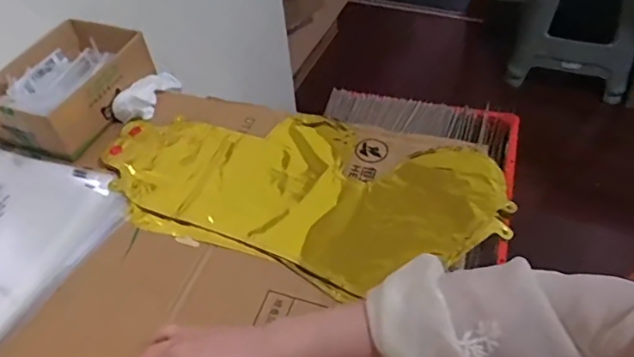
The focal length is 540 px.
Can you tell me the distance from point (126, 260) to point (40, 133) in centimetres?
20.0

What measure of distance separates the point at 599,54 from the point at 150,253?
182.2cm

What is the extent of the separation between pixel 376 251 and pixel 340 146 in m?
0.154

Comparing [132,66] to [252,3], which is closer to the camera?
[132,66]

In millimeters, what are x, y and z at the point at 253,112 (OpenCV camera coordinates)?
(-79, -82, 673)

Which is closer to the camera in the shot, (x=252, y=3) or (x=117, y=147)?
(x=117, y=147)

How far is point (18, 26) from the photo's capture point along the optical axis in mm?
1152

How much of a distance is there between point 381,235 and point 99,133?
377 mm

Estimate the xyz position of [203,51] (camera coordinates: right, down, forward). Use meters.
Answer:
(-0.305, -0.340, 1.443)

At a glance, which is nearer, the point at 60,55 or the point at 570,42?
the point at 60,55

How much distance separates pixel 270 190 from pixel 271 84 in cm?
101.1

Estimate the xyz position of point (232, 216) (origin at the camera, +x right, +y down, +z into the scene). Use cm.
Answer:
(-9.0, 4.1, 57.1)

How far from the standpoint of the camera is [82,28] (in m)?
0.734

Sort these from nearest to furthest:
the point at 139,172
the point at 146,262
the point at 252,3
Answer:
the point at 146,262, the point at 139,172, the point at 252,3

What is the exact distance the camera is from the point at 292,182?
0.587 metres

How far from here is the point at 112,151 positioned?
25.08 inches

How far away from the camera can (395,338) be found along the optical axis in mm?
393

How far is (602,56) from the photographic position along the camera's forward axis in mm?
1875

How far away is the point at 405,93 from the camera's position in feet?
7.837

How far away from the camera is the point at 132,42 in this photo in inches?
27.00

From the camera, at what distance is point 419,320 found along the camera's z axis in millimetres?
393

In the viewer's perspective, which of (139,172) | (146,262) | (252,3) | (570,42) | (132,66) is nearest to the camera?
(146,262)

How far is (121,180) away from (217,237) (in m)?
0.139
